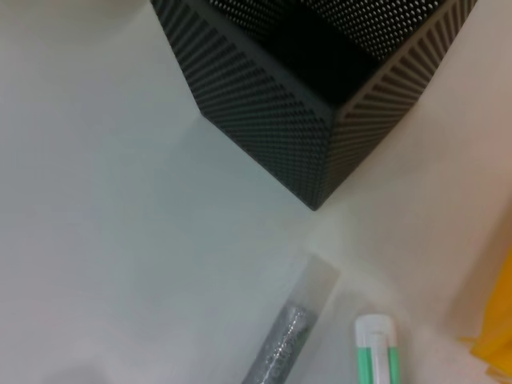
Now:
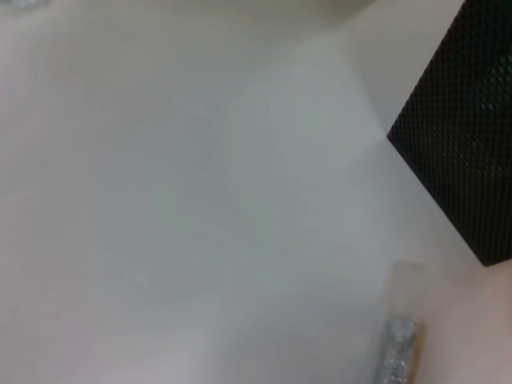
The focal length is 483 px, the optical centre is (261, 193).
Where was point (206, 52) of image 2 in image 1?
[7, 77]
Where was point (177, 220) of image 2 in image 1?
[13, 249]
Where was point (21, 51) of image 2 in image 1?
out of view
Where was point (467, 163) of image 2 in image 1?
[242, 123]
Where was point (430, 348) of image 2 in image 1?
[276, 300]
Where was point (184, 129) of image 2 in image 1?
[2, 158]
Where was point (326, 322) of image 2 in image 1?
[176, 305]
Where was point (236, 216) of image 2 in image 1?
[70, 229]
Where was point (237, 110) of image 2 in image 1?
[50, 126]
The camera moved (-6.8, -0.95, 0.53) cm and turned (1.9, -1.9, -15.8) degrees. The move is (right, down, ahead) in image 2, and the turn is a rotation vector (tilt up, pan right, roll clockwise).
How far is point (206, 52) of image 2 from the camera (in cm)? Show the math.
Match in image 1: (7, 77)
Lens distortion: small
Corrected for the turn = (7, 77) rotated by (-1.9, 1.9, 15.8) degrees = (67, 34)
Disparity in x = 67 - 206 = -139 px
Pixels from centre = 67 - 261 = -194 px
Depth = (focal length · move right - pixels from centre · move ahead) / disparity = (483 · (-6.8) - (-194) · 0.53) / (-139) = (-3284.4 - (-102.82)) / (-139) = -3181.58 / (-139) = 22.9 cm
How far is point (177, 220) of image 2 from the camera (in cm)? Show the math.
Match in image 1: (13, 249)
Lens distortion: small
Corrected for the turn = (13, 249) rotated by (-1.9, 1.9, 15.8) degrees = (24, 197)
Disparity in x = 24 - 177 = -153 px
Pixels from centre = 24 - 261 = -237 px
Depth = (focal length · move right - pixels from centre · move ahead) / disparity = (483 · (-6.8) - (-237) · 0.53) / (-153) = (-3284.4 - (-125.61)) / (-153) = -3158.79 / (-153) = 20.6 cm
